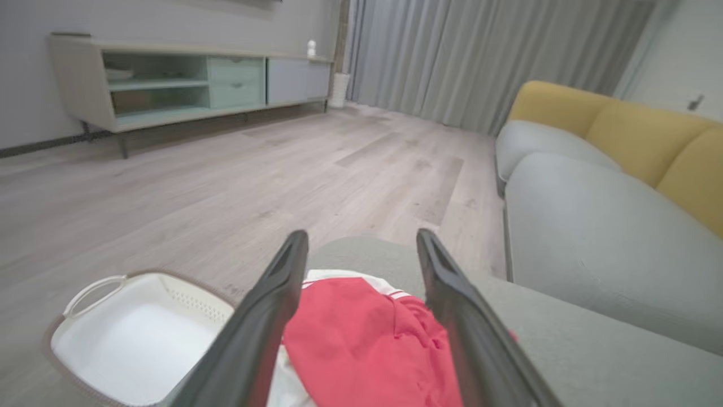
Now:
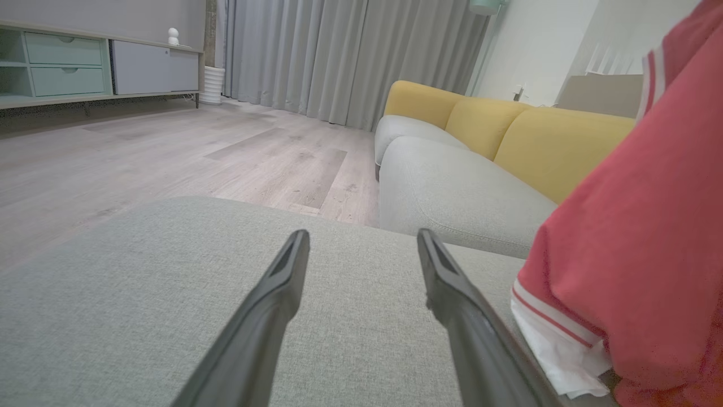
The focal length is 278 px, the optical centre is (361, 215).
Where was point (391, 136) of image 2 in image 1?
[523, 150]
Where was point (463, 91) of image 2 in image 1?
[611, 90]
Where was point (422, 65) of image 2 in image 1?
[559, 62]
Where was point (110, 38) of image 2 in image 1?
[267, 56]
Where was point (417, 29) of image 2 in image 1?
[558, 21]
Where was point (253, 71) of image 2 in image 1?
[374, 75]
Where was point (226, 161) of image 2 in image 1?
[352, 168]
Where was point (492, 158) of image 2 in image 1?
[655, 185]
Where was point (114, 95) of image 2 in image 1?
[266, 105]
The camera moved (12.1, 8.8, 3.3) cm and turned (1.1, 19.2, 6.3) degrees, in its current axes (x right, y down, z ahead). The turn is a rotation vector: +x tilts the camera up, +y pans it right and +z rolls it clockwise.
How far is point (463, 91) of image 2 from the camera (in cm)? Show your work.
Same point in image 1: (611, 90)
Lens distortion: too large to triangulate
Depth ≈ 338.6 cm
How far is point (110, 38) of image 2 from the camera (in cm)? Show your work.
Same point in image 1: (267, 56)
Lens distortion: too large to triangulate
Depth ≈ 150.2 cm
